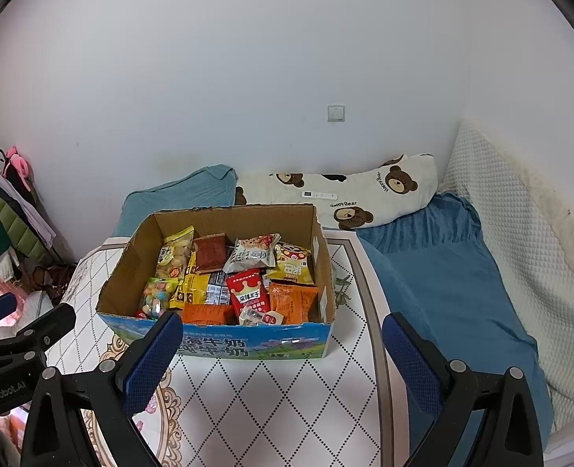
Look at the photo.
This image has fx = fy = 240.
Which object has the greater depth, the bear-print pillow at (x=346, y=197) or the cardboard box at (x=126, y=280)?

The bear-print pillow

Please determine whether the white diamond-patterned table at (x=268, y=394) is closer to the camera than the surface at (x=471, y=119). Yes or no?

Yes

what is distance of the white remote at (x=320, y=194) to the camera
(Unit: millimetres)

Around 1141 mm

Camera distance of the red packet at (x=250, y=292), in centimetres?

Around 37.8 cm

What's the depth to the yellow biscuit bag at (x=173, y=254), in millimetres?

Around 425 mm

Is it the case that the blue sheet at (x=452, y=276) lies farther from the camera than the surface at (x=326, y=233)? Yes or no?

Yes

